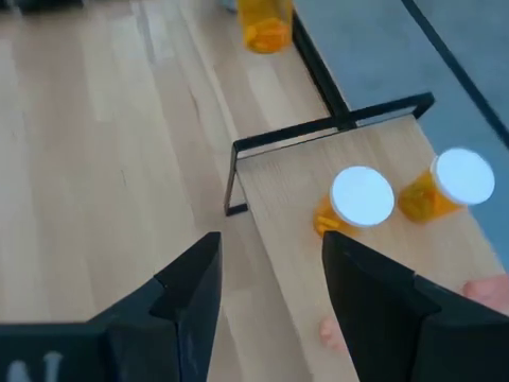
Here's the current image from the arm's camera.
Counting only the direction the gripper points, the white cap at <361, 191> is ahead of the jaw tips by 13.5 cm.
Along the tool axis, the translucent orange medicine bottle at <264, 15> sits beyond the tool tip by 18.3 cm.
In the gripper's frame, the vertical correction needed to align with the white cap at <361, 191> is 3.3 cm down.
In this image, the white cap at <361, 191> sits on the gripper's right.
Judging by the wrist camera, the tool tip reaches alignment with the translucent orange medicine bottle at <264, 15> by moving up.
